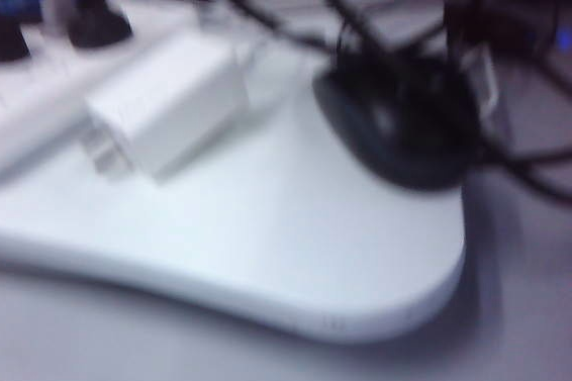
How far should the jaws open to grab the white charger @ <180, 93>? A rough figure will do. The white charger @ <180, 93> measures 0.05 m across.
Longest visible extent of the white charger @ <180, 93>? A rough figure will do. In the real world, the longest dimension of the white charger @ <180, 93> is about 0.09 m.
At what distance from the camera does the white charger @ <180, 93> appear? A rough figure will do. Seen from the camera, the white charger @ <180, 93> lies at a depth of 0.22 m.
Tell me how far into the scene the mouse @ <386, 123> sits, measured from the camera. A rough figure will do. The mouse @ <386, 123> lies at roughly 0.20 m from the camera.
